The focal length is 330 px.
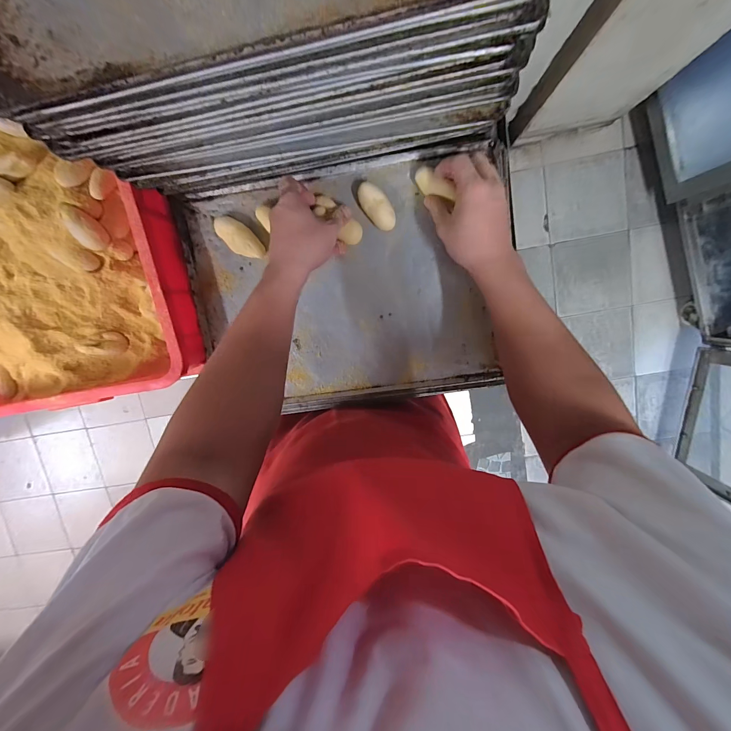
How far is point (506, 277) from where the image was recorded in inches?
14.22

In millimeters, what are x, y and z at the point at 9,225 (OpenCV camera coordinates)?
(-496, -194, 454)

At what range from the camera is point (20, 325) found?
1.609 feet

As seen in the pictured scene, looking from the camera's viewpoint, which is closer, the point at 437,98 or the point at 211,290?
the point at 437,98

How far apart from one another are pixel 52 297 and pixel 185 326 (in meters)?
0.21

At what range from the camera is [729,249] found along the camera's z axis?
1.22m

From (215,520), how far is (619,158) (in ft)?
5.92

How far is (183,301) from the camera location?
1.617ft

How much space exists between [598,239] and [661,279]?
1.084ft

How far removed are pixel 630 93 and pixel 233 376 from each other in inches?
60.53

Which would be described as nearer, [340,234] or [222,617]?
[222,617]

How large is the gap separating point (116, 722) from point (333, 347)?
410 mm

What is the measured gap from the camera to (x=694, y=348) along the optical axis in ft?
4.31

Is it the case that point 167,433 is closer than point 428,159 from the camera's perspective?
Yes

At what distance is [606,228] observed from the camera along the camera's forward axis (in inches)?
52.09

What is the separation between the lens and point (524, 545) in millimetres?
194

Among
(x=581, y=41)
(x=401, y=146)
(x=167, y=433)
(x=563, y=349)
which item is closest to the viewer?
(x=167, y=433)

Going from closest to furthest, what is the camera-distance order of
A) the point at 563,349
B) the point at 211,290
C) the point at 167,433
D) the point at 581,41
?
1. the point at 167,433
2. the point at 563,349
3. the point at 211,290
4. the point at 581,41

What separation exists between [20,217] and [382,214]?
1.633ft

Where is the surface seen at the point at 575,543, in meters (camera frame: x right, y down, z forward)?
(0.132, 0.112, 0.205)

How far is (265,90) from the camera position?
0.29m

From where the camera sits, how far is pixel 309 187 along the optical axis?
1.474 feet

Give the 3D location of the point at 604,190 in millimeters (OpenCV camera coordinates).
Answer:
(960, -702, 1310)
